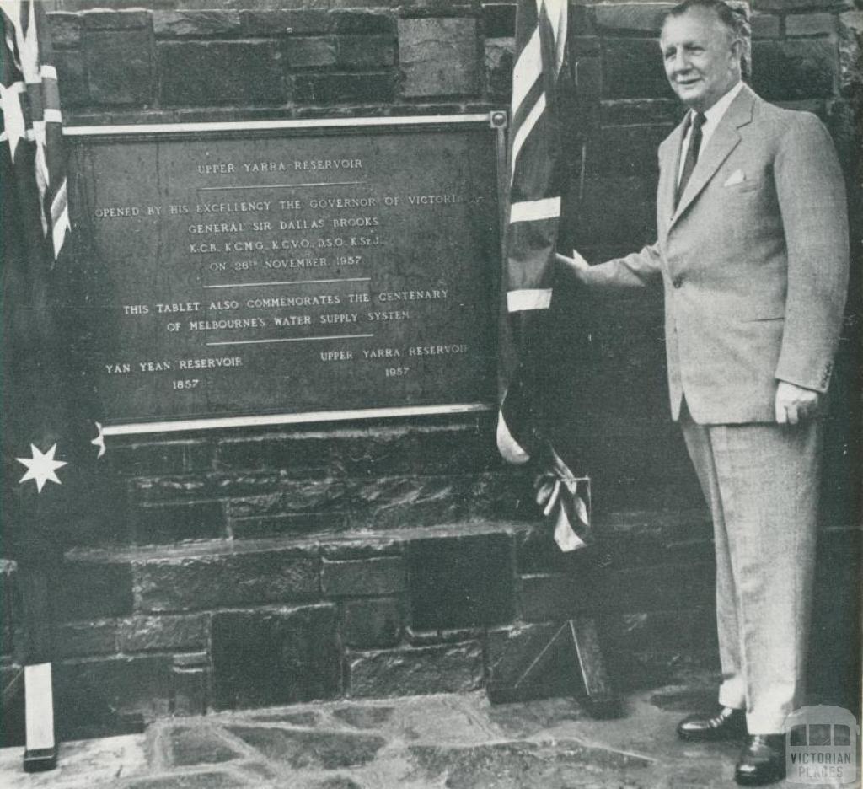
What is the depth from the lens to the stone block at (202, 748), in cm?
352.5
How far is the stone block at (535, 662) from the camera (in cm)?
391.4
